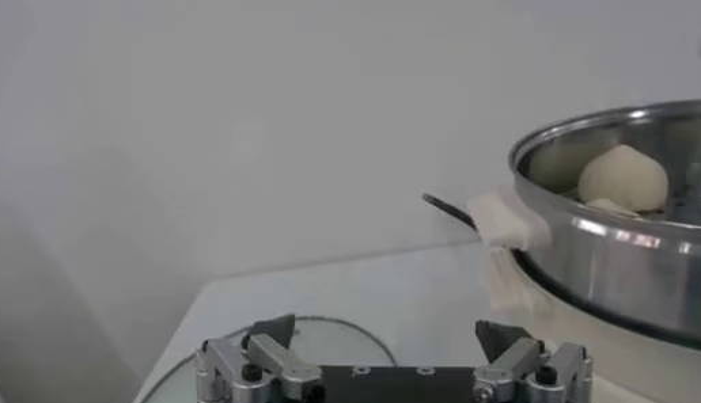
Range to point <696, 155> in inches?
16.0 inches

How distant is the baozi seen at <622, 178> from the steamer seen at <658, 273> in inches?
7.3 inches

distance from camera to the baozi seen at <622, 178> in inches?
15.3 inches

